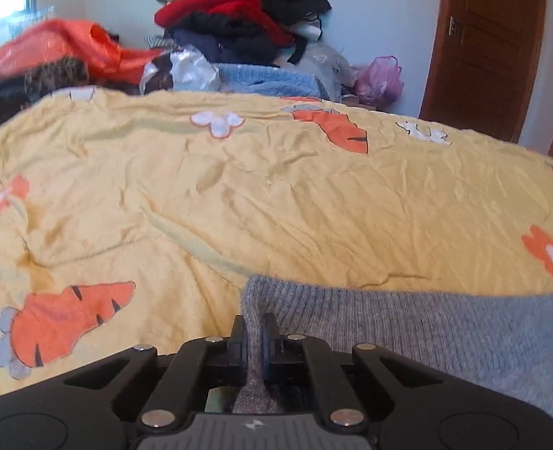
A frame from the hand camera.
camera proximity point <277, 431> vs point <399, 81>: Point <277, 431>
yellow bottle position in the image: Can't see any yellow bottle
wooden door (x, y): <490, 41>
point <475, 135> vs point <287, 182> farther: Point <475, 135>
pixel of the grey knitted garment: <451, 339>
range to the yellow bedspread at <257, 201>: 25 cm
